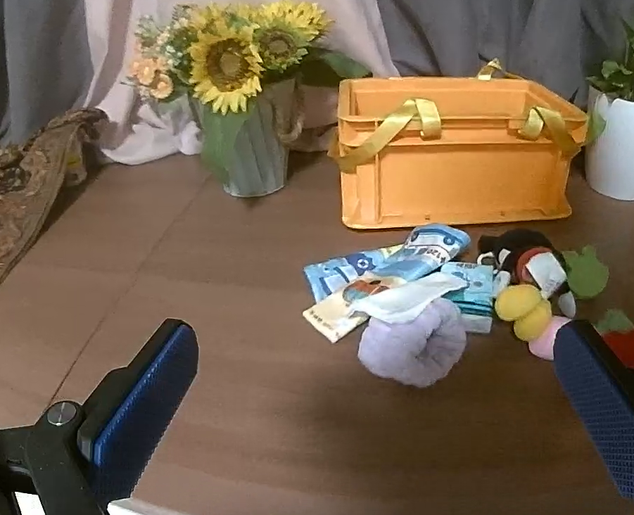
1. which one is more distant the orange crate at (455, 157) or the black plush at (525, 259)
orange crate
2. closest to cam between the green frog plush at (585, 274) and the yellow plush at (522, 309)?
yellow plush
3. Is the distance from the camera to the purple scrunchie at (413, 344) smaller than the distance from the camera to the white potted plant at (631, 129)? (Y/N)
Y
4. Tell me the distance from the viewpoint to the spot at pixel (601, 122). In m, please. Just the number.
0.452
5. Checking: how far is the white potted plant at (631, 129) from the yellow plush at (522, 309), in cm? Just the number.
35.5
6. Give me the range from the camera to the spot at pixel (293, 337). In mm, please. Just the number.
382
